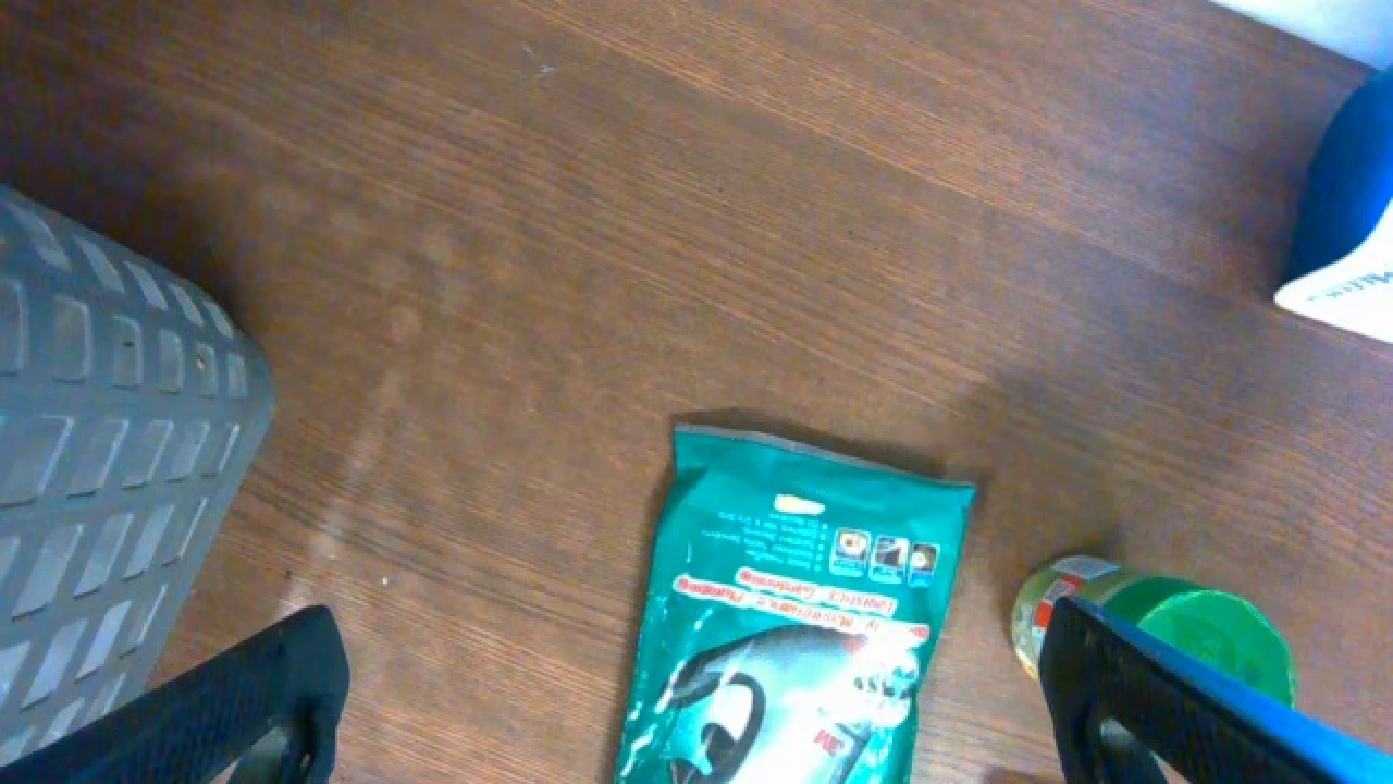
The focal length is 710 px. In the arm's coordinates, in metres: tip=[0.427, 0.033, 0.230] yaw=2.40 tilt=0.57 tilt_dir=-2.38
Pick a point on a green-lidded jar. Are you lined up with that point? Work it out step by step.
Green-lidded jar: at (1187, 613)
Spot straight below the gripper: (671, 521)
Error right in the picture ~ 0.187 m
Error up in the picture ~ -0.027 m
Picture right, in the arm's axes = (cos(yaw), sin(yaw)) = (cos(2.40), sin(2.40)) = (-0.737, 0.675)
Picture up, in the arm's axes = (-sin(yaw), cos(yaw)) = (-0.675, -0.737)
Move = error right * picture right + error up * picture up = 0.187 * (-0.737, 0.675) + (-0.027) * (-0.675, -0.737) = (-0.120, 0.146) m
New position = tip + move = (0.427, 0.033) + (-0.120, 0.146) = (0.307, 0.179) m
Length of the move = sqrt((-0.120)**2 + 0.146**2) = 0.189 m
Lined up (within 0.02 m)? 0.189 >= 0.02, so no
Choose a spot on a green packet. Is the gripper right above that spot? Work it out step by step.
Green packet: at (810, 536)
Spot straight below the gripper: (671, 521)
Error right in the picture ~ 0.061 m
Error up in the picture ~ -0.005 m
Picture right, in the arm's axes = (cos(yaw), sin(yaw)) = (cos(2.40), sin(2.40)) = (-0.737, 0.675)
Picture up, in the arm's axes = (-sin(yaw), cos(yaw)) = (-0.675, -0.737)
Move = error right * picture right + error up * picture up = 0.061 * (-0.737, 0.675) + (-0.005) * (-0.675, -0.737) = (-0.042, 0.045) m
New position = tip + move = (0.427, 0.033) + (-0.042, 0.045) = (0.385, 0.078) m
Length of the move = sqrt((-0.042)**2 + 0.045**2) = 0.062 m
Lined up (within 0.02 m)? 0.062 >= 0.02, so no
